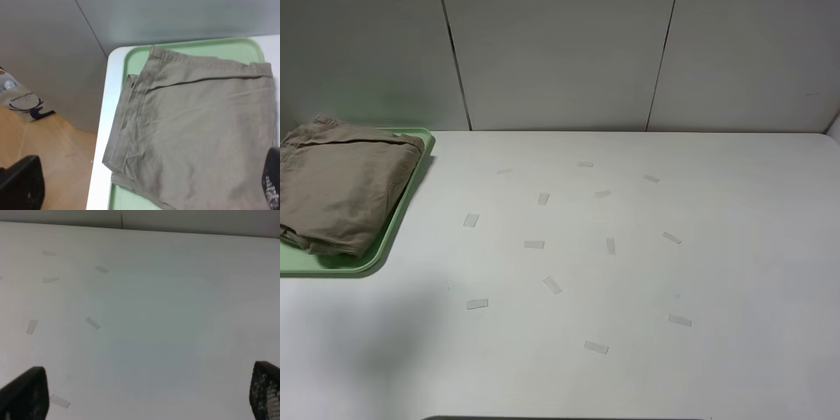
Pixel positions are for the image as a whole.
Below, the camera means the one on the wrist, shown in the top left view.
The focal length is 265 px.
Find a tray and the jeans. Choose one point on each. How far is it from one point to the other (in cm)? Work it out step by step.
Tray: at (210, 49), depth ~ 52.1 cm
Jeans: at (192, 131), depth ~ 40.0 cm
Offset in the image plane ~ 15.9 cm
Depth offset = 52.1 - 40.0 = 12.1 cm
Straight-line distance = sqrt(offset in the image plane**2 + depth offset**2) = sqrt(15.9**2 + 12.1**2) = 20.0 cm
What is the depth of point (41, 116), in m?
1.434
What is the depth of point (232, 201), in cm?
34.5
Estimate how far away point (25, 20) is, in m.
0.519
